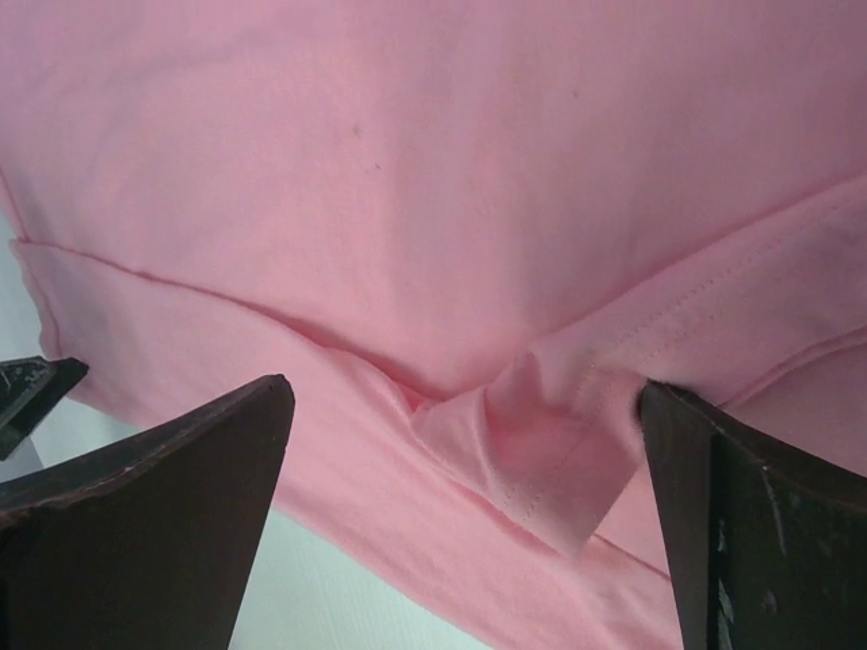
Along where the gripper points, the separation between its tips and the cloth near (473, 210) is 5 cm.
